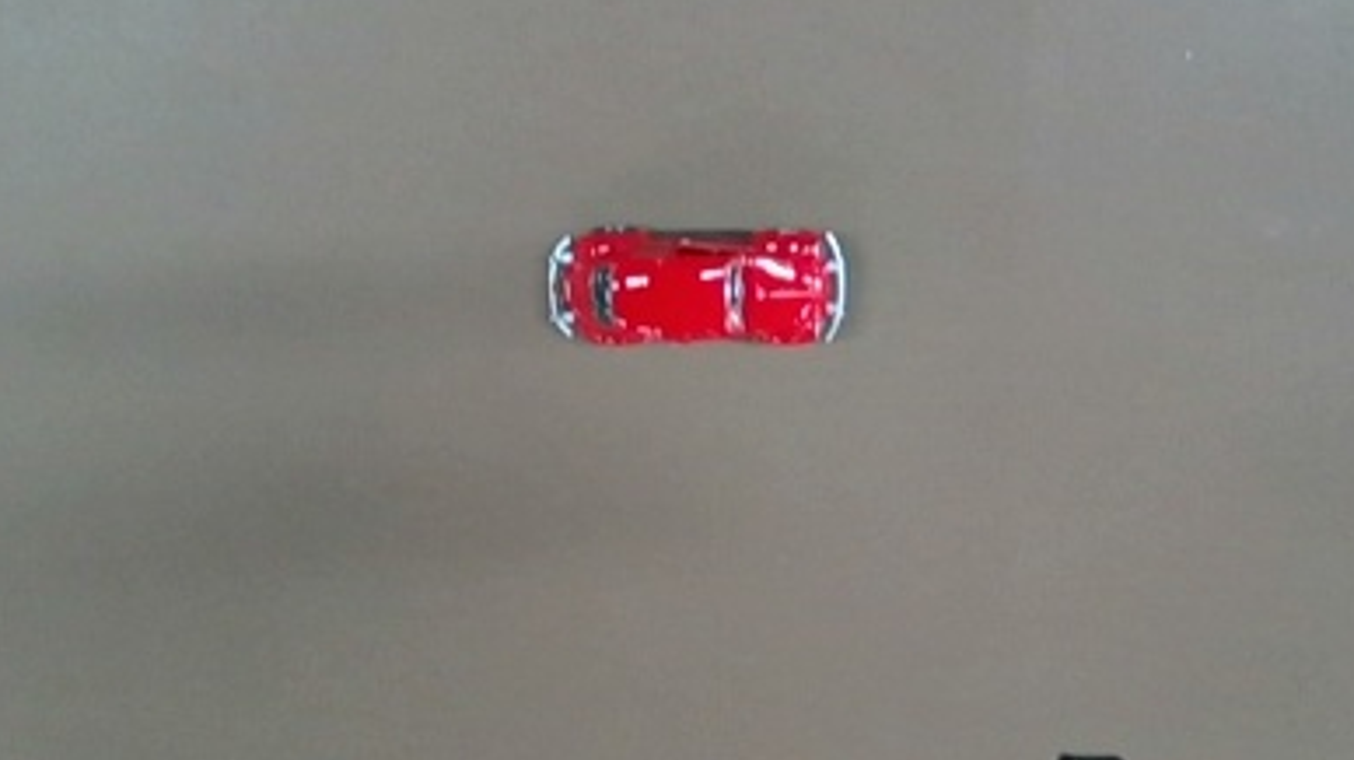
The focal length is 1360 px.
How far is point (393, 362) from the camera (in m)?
0.564
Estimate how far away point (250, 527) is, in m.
0.578
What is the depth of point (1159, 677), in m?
0.577
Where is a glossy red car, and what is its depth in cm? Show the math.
Location: (624, 285)
Edge pixels: (551, 287), (844, 287)
Apparent size = 844 - 551 = 293 px
True size ≈ 11.9 cm
Depth = focal length * true size / apparent size = 1360 * 11.9 / 293 = 55.2 cm
